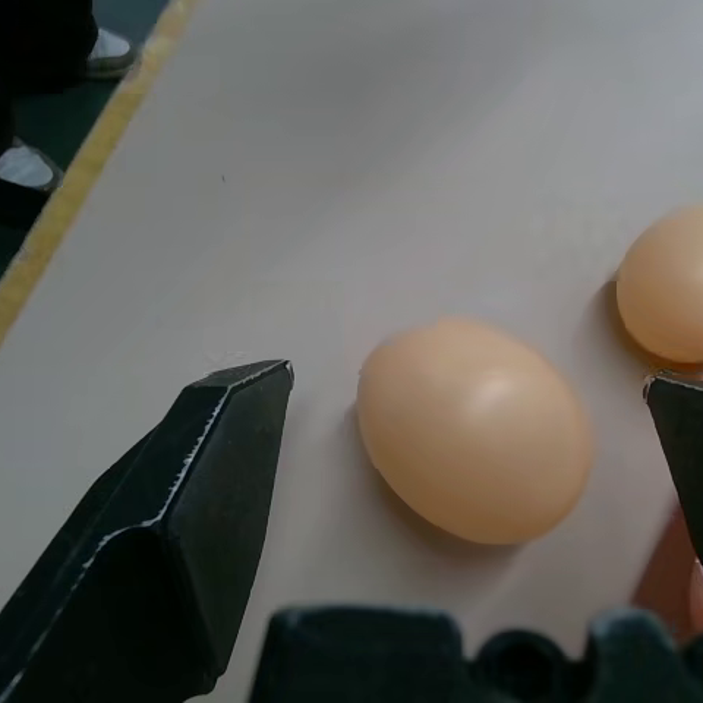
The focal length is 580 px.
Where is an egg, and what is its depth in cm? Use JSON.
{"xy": [475, 431], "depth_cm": 10.0}
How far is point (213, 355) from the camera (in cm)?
12.4
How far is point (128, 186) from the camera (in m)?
0.139
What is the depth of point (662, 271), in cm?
13.5
